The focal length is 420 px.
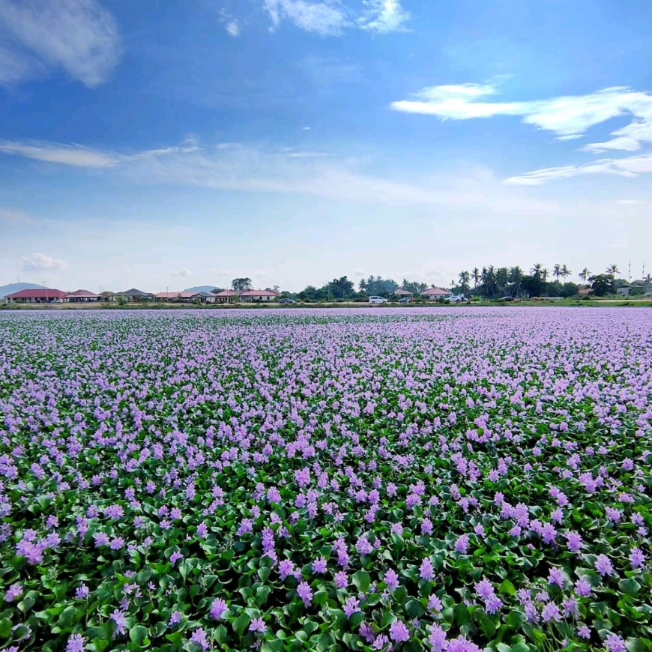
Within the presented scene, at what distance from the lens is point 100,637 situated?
2.10m

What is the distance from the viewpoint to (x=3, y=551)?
292 centimetres

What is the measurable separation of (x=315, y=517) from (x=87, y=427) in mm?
3667

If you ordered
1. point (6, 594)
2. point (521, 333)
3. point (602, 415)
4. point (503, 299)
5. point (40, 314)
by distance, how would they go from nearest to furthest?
1. point (6, 594)
2. point (602, 415)
3. point (521, 333)
4. point (40, 314)
5. point (503, 299)

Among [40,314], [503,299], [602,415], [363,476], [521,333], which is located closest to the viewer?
[363,476]

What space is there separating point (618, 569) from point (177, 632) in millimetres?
2682

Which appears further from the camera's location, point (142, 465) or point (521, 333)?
point (521, 333)

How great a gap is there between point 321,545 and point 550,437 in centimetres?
324

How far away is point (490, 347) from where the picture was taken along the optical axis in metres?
11.8

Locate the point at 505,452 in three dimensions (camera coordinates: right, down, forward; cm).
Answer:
(196, 139, 459)

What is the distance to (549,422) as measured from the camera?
538 cm

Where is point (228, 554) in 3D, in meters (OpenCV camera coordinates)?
(-0.65, 1.52, 2.75)

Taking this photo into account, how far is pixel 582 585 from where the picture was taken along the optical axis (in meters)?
2.34

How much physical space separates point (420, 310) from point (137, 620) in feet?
114

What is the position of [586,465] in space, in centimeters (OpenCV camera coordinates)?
(261, 140, 422)

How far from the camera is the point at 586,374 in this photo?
8.16 meters

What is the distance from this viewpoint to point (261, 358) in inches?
415

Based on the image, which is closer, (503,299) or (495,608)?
(495,608)

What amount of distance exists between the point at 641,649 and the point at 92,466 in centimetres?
457

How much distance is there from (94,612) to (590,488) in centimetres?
376

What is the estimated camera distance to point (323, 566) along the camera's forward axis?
2.61 meters

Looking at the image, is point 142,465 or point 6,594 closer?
point 6,594

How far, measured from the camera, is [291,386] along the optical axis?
24.9 feet
